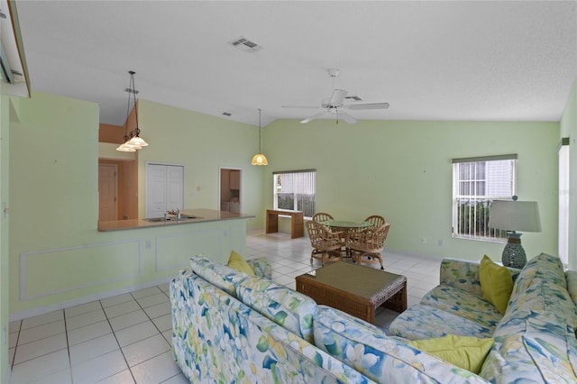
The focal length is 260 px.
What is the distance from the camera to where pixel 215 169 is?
25.4ft

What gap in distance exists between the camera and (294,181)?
7.94 meters

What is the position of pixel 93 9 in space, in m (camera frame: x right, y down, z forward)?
(-1.83, -1.71, 2.48)

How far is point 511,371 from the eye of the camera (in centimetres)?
82

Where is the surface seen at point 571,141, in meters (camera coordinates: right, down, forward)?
(3.07, -0.55, 2.87)

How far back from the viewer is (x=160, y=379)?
1.94 metres

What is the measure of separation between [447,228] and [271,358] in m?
4.96

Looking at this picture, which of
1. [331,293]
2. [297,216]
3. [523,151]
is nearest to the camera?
[331,293]

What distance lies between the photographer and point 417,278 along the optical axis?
13.5 feet

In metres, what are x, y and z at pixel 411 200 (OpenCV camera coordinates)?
(2.54, 0.18, 5.47)

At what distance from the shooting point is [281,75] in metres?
3.60

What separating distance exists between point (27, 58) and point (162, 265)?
372 centimetres

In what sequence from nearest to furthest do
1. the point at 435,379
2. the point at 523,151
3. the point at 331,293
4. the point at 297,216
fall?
the point at 435,379, the point at 331,293, the point at 523,151, the point at 297,216

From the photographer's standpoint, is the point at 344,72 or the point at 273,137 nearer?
the point at 344,72

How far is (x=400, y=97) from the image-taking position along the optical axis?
382 centimetres

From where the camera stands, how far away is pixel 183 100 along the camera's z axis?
6.45 meters

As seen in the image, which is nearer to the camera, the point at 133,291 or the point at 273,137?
the point at 133,291

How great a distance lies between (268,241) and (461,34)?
5875 millimetres

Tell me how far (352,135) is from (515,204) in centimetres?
428

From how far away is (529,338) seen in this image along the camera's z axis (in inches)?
39.0

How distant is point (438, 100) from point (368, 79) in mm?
1197

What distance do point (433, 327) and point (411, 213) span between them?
4040mm
